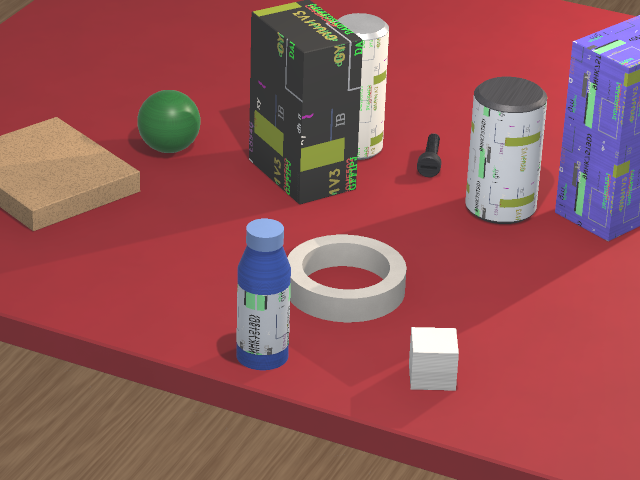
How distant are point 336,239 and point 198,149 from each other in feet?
0.790

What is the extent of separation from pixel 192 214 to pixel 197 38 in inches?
14.51

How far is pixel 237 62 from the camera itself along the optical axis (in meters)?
2.202

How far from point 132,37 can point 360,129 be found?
0.353 m

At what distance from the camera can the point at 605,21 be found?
7.602 feet

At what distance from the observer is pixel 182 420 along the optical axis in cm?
318.9

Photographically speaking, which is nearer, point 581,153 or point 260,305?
point 260,305

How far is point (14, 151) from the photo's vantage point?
6.489 ft

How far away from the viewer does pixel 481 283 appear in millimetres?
1848

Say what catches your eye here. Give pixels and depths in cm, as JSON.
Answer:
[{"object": "bolt", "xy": [430, 158], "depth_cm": 199.4}, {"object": "box", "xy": [58, 174], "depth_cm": 194.3}]

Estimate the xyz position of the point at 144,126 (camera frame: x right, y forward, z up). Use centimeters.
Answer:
(-16.6, 200.2, 10.8)

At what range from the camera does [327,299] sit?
1.779 meters

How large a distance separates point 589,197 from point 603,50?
143mm

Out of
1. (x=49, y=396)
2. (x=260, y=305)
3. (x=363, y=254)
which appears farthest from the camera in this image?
(x=49, y=396)

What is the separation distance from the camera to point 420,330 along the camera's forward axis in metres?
1.715

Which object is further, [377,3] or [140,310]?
[377,3]

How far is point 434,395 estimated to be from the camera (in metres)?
1.701

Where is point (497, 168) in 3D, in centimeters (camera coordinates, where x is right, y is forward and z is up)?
(16.0, 190.3, 6.4)
